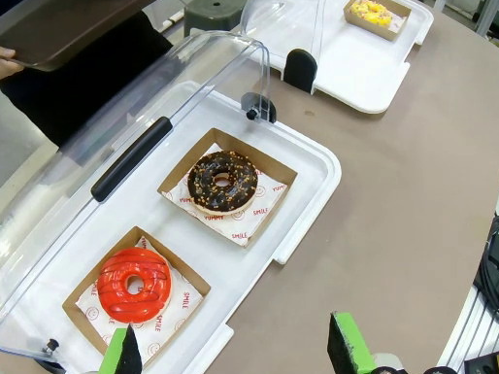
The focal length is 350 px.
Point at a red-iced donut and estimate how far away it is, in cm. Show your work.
Position in the image: (126, 307)
Edge pixels: (133, 248), (133, 323)
Size in pixels = 323 − 248 = 75 px
Real size ≈ 9.0 cm
Distance from the camera = focal length × real size / size in pixels = 350 × 9.0 / 75 = 42.0 cm
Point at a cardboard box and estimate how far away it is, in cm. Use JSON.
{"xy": [392, 6], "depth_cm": 64.9}
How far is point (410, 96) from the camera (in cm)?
55.8
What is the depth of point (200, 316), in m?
0.415
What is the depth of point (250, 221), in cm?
46.3
